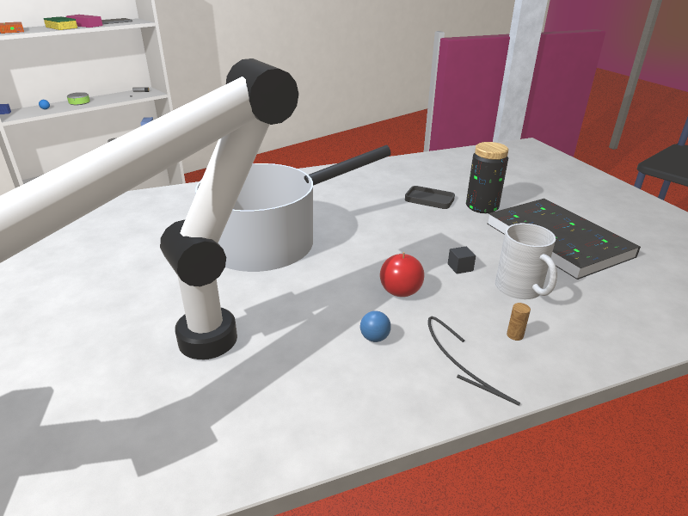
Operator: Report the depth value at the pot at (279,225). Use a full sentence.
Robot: Looking through the camera, the pot at (279,225) is about 0.819 meters away.
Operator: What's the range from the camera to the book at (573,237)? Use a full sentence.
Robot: The camera sees the book at (573,237) at a depth of 0.913 meters.
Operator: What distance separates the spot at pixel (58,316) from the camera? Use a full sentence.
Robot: The spot at pixel (58,316) sits 0.748 meters from the camera.
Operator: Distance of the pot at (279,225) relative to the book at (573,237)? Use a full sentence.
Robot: distance from the book at (573,237) to the pot at (279,225) is roughly 0.524 meters
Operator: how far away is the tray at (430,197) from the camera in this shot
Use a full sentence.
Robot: From the lens, the tray at (430,197) is about 1.099 meters away.
